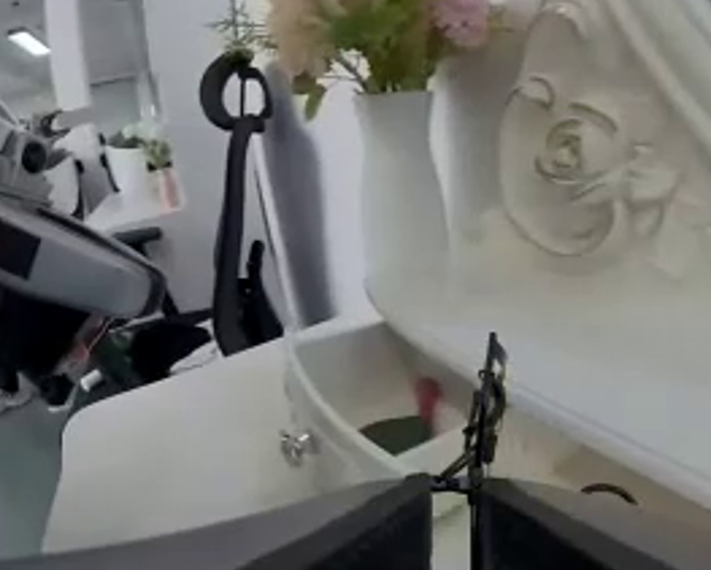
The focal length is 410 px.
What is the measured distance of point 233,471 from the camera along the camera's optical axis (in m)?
0.290

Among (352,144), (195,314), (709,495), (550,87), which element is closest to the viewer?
(709,495)

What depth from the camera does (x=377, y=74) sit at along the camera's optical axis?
330mm

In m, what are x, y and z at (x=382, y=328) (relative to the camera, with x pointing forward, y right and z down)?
(0.329, 0.021, 0.035)

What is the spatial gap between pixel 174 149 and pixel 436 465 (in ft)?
4.372

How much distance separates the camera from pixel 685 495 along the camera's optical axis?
4.50 inches

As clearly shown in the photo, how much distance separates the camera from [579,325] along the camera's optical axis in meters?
0.227

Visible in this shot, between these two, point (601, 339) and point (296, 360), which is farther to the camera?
point (296, 360)

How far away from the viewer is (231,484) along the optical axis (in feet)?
0.913

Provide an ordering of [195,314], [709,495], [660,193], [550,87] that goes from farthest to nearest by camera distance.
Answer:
1. [195,314]
2. [550,87]
3. [660,193]
4. [709,495]

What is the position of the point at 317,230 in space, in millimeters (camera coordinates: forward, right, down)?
(978, -91, -127)

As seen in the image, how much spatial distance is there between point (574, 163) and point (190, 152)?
1278mm

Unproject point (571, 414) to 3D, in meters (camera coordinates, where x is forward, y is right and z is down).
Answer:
(0.161, 0.096, 0.060)

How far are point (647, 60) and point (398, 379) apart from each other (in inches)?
11.40

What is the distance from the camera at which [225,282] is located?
883 millimetres

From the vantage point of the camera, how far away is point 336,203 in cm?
82.6

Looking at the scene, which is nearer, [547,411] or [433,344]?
[547,411]

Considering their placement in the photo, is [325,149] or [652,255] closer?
[652,255]

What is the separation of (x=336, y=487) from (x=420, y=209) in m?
0.255

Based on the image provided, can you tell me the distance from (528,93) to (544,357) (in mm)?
196

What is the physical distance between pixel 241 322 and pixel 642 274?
904mm

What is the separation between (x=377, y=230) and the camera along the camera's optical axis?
39.3 centimetres

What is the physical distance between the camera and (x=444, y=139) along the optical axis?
39.3 centimetres
